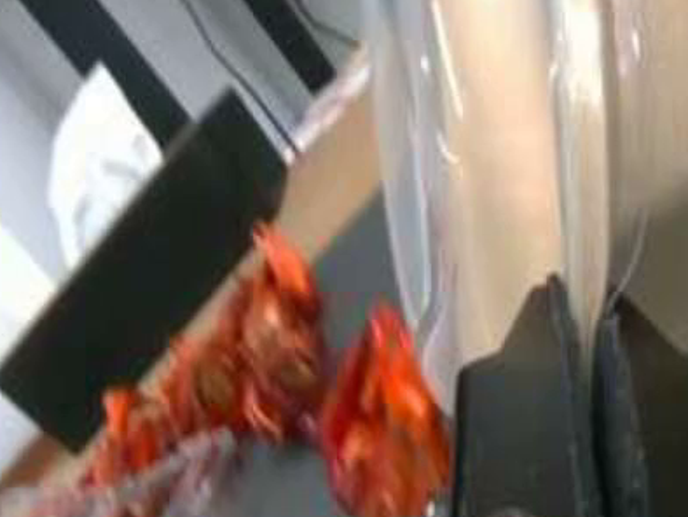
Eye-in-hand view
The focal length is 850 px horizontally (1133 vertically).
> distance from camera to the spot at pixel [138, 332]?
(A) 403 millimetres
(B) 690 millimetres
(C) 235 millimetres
(B)
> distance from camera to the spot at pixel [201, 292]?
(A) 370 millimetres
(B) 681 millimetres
(B)
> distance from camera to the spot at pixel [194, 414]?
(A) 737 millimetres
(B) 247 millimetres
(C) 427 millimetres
(C)
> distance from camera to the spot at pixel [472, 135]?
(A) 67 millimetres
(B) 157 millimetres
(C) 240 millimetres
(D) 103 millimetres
(B)
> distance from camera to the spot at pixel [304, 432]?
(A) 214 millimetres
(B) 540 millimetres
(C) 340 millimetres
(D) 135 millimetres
(C)
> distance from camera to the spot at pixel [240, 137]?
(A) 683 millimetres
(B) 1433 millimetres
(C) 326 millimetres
(A)
